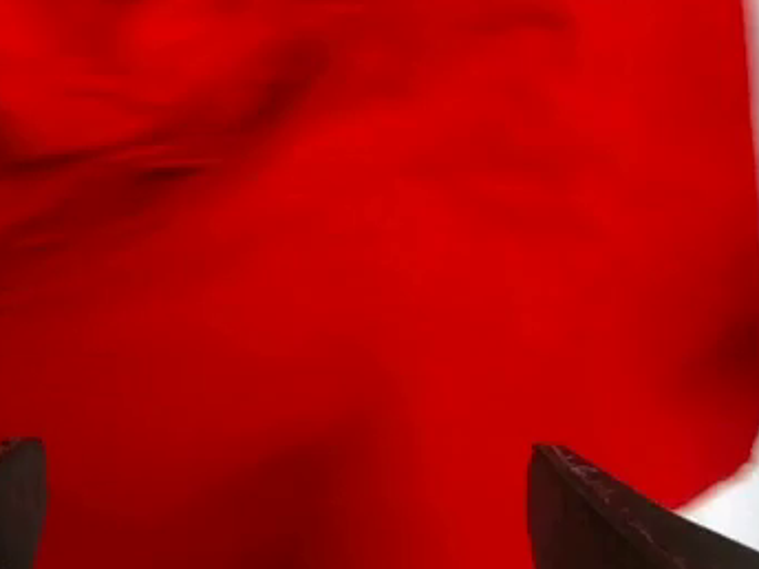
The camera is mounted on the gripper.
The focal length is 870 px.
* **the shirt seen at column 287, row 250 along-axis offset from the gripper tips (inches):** 3
